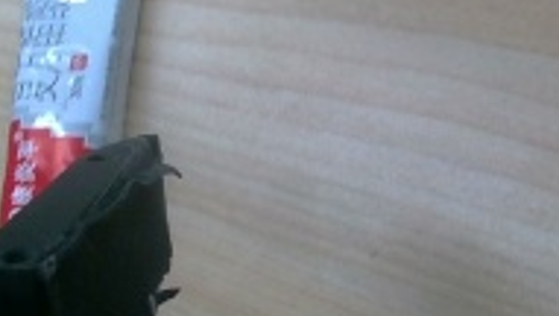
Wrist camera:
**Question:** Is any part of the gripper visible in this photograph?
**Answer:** Yes, a black gripper part

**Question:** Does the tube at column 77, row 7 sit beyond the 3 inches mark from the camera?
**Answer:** yes

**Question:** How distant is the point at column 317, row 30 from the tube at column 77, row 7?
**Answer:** approximately 2.2 inches

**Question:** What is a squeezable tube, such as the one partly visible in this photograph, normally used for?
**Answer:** Holding and dispensing a paste, gel or cream

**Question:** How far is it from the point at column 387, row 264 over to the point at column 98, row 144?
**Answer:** approximately 2.6 inches

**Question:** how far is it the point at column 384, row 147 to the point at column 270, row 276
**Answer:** approximately 1.6 inches

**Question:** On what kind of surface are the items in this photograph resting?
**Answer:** The items are resting on a light brown surface with a wood-grain pattern.

